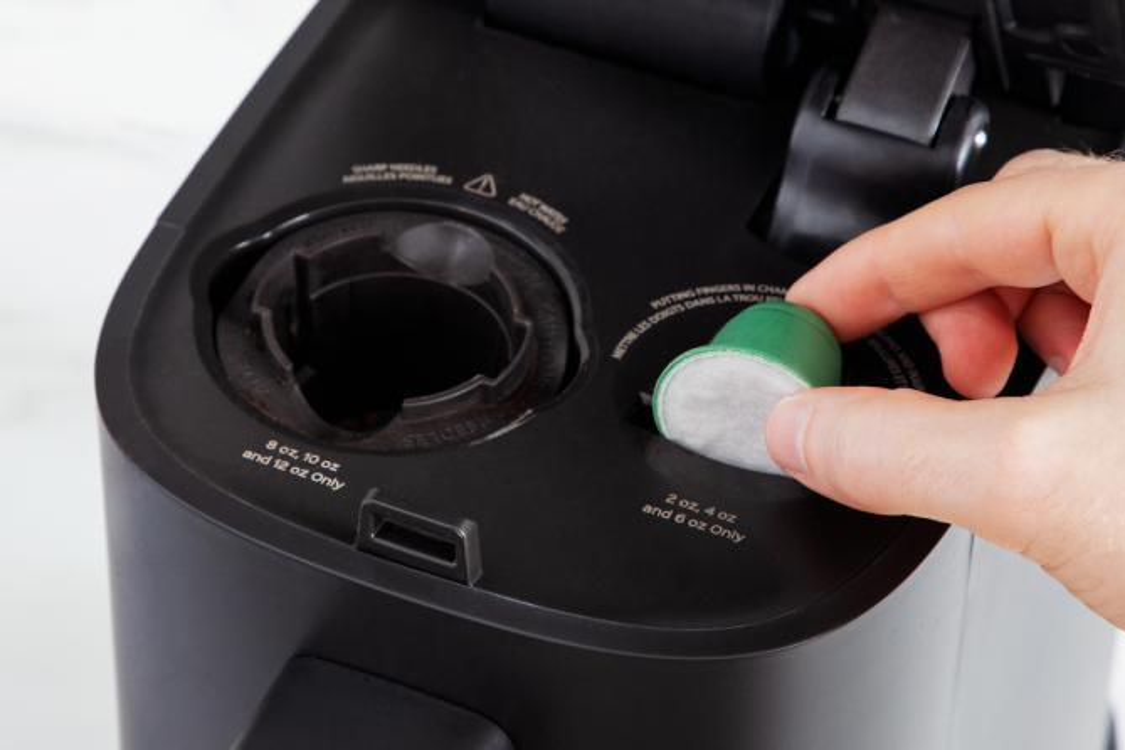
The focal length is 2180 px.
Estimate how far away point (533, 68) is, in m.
0.462
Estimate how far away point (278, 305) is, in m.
0.414
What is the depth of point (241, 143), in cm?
43.7
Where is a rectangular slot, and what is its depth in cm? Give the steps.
Location: (414, 542)
Edge pixels: (375, 528), (456, 555)
Span in the image = sqrt((456 - 375)^2 + (555 - 528)^2) = 85 px
True span: about 1.4 cm
Distance = focal length * true span / span in the image = 2180 * 1.4 / 85 = 35.9 cm
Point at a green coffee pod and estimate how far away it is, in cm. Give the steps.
Location: (744, 382)
Edge pixels: (668, 439), (823, 320)
Span in the image = sqrt((823 - 668)^2 + (439 - 320)^2) = 195 px
True span: about 3.4 cm
Distance = focal length * true span / span in the image = 2180 * 3.4 / 195 = 38.0 cm
